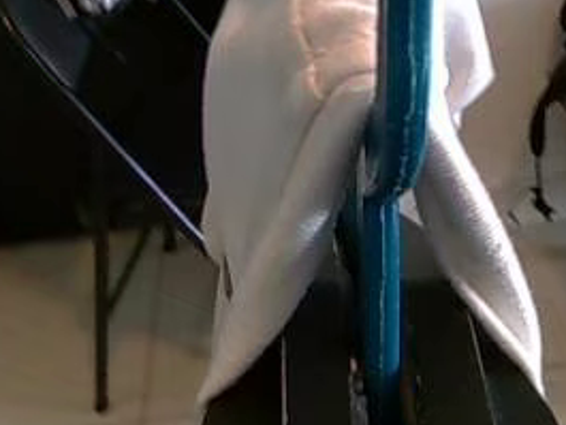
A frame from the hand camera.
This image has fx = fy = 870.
Seen from the camera, the spot at (470, 208) lies at a depth of 8.2 cm.
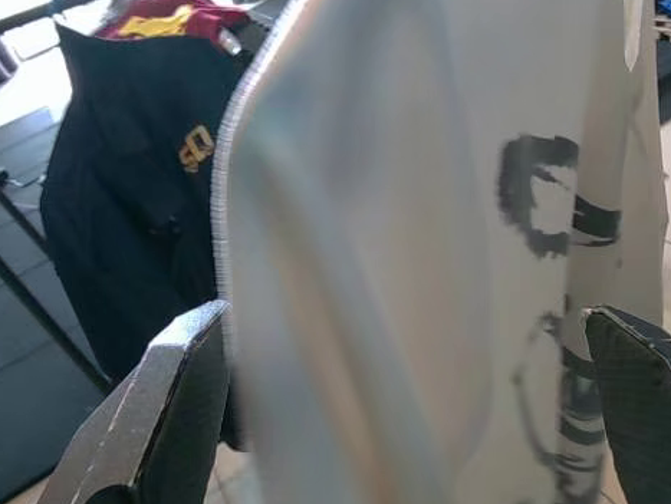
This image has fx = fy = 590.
Seen from the camera, the spot at (86, 480) lies at a depth of 6.8 cm.
